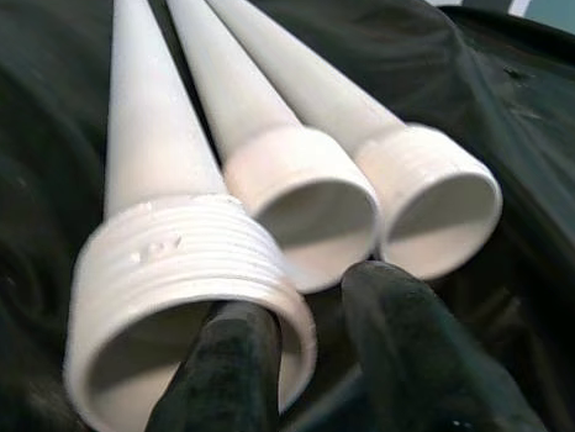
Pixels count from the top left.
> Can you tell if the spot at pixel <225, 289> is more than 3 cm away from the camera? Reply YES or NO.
YES
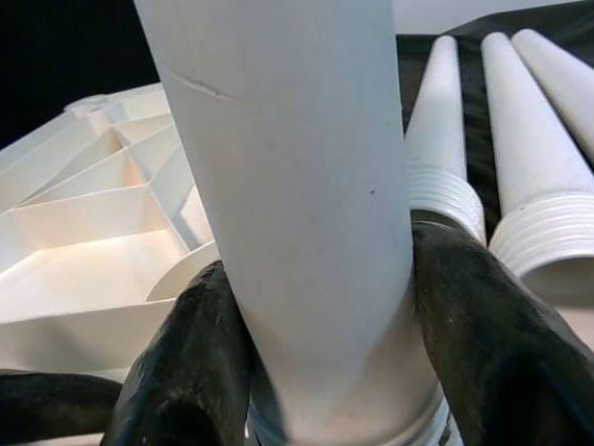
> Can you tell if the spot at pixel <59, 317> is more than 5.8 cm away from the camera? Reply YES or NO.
YES
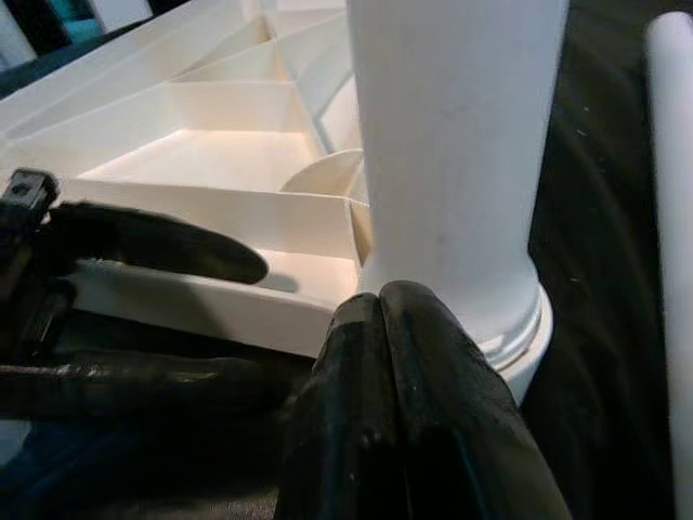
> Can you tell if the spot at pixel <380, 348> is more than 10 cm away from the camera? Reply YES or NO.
NO
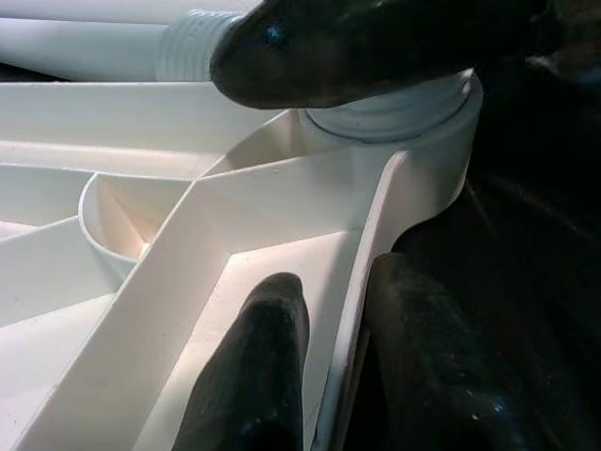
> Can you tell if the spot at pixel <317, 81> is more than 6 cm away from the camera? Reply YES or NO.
YES
